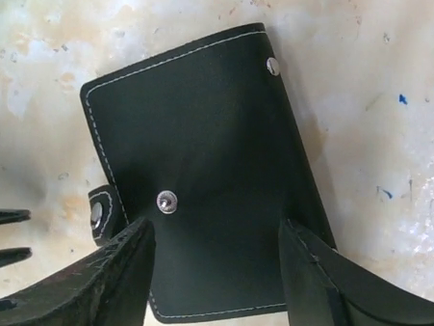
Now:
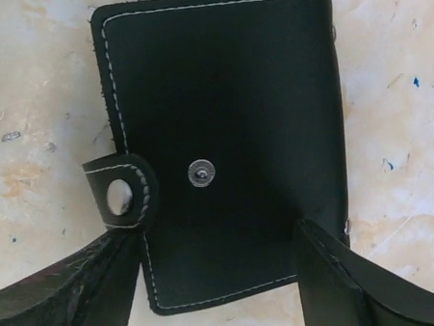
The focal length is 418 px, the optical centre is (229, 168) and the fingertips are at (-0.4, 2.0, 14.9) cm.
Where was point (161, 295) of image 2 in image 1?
[160, 304]
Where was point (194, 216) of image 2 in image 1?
[175, 238]
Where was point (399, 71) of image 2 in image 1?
[377, 91]
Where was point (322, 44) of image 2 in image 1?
[257, 80]
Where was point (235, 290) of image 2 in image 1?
[233, 308]
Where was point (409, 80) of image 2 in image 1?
[392, 98]
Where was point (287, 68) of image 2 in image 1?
[225, 107]
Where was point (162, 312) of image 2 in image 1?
[163, 321]
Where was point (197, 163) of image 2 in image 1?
[163, 194]
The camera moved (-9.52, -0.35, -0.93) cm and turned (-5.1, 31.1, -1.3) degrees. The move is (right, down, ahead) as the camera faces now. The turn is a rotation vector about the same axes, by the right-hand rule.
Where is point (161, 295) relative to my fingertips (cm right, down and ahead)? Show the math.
In image 1: (160, 304)
Lens distortion: small
Corrected for the turn = (160, 304) rotated by (5.1, -31.1, 1.3) degrees = (-125, 291)
Disparity in x = -125 - 161 = -286 px
Pixels from centre = -125 - 229 = -354 px
Depth = (focal length * move right - pixels from centre * move ahead) / disparity = (418 * (-9.52) - (-354) * (-0.93)) / (-286) = (-3979.36 - 329.22) / (-286) = -4308.58 / (-286) = 15.1 cm
Right of the camera = (x - centre x) * depth / focal length = (161 - 229) * 15.1 / 418 = -2.5 cm
Down from the camera = (y - centre y) * depth / focal length = (295 - 168) * 15.1 / 418 = 4.6 cm
From the fingertips = (right, down, depth) - fingertips = (-2.5, 4.6, 15.1) - (-0.4, 2.0, 14.9) = (-2.1, 2.6, 0.2) cm
Between the fingers? no
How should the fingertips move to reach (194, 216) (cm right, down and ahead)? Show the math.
In image 1: (175, 238)
Lens distortion: small
Corrected for the turn = (175, 238) rotated by (5.1, -31.1, 1.3) degrees = (-102, 208)
Disparity in x = -102 - 194 = -296 px
Pixels from centre = -102 - 229 = -331 px
Depth = (focal length * move right - pixels from centre * move ahead) / disparity = (418 * (-9.52) - (-331) * (-0.93)) / (-296) = (-3979.36 - 307.83) / (-296) = -4287.19 / (-296) = 14.5 cm
Right of the camera = (x - centre x) * depth / focal length = (194 - 229) * 14.5 / 418 = -1.2 cm
Down from the camera = (y - centre y) * depth / focal length = (216 - 168) * 14.5 / 418 = 1.7 cm
From the fingertips = (right, down, depth) - fingertips = (-1.2, 1.7, 14.5) - (-0.4, 2.0, 14.9) = (-0.8, -0.3, -0.4) cm
Between the fingers? yes
